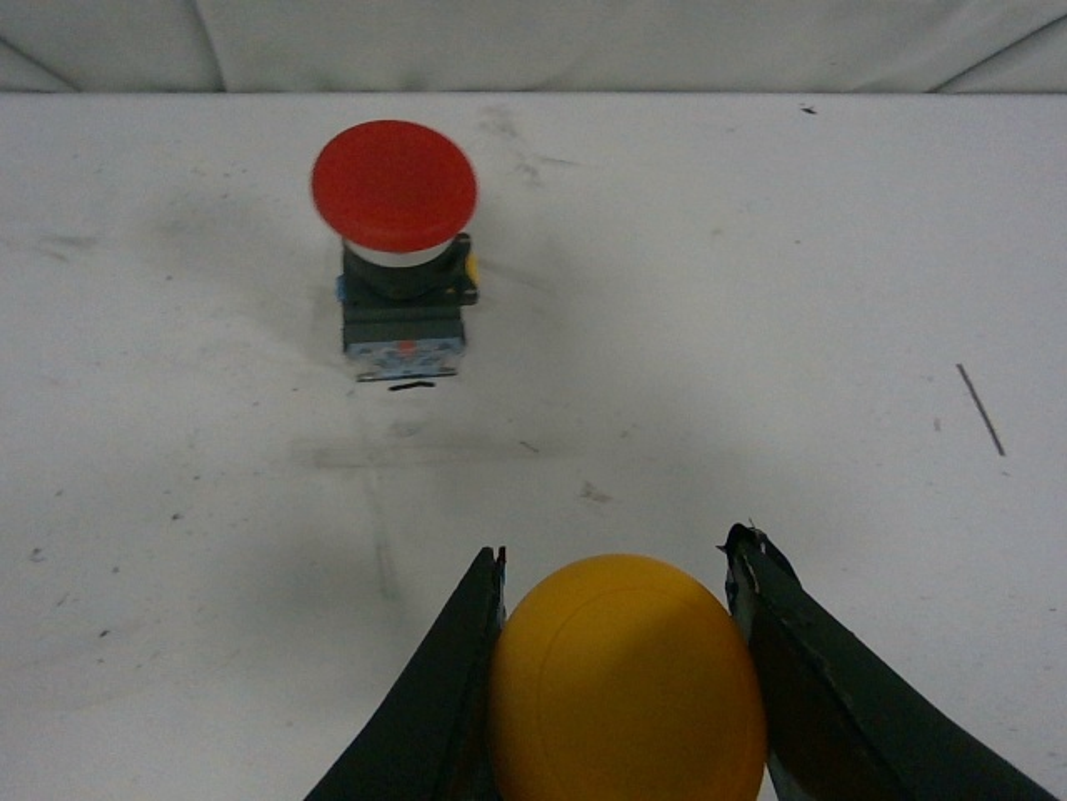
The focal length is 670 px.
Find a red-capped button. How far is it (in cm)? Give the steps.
Pixel: (394, 187)
Edges: (312, 186), (475, 186)
Apparent size = 475 - 312 = 163 px
Actual size ≈ 3.7 cm
Distance = focal length × actual size / apparent size = 670 × 3.7 / 163 = 15.2 cm
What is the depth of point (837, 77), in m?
0.298
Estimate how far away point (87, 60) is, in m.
0.229
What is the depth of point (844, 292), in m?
0.262
